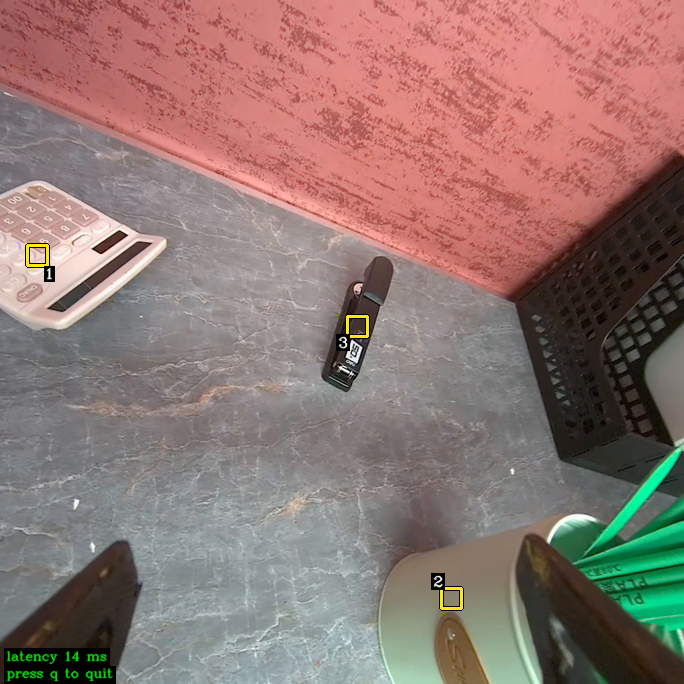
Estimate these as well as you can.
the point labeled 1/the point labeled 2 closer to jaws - The point labeled 2
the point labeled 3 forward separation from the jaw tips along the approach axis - 29.5 centimetres
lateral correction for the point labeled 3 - Right
